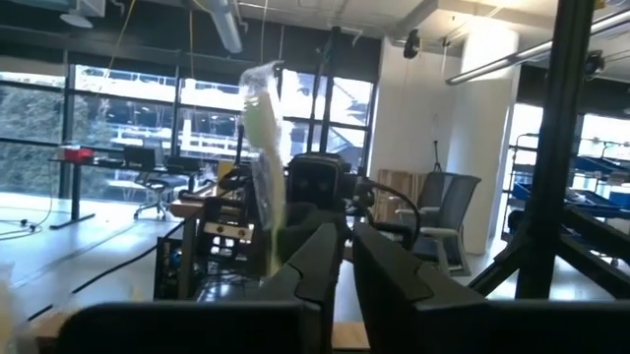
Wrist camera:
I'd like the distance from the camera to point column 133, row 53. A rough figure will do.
Measured from the camera, point column 133, row 53 is 4.1 m away.
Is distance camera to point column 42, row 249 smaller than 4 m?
Yes
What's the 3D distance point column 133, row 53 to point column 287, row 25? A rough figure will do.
Between point column 133, row 53 and point column 287, row 25, the distance is 2.1 m.
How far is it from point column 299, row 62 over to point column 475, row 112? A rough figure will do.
The vector from point column 299, row 62 to point column 475, row 112 has a length of 2.6 m.
